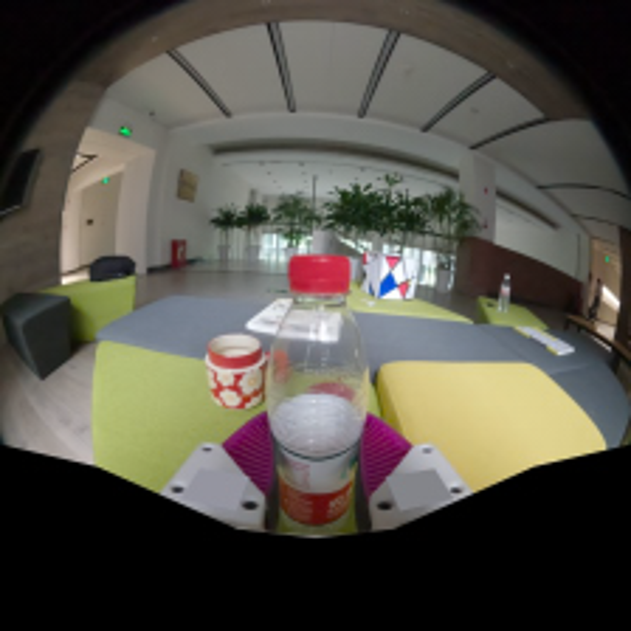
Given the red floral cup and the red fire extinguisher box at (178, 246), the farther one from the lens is the red fire extinguisher box.
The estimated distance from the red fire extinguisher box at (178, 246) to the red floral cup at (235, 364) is 527.2 cm.
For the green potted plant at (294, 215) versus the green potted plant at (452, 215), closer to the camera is the green potted plant at (452, 215).
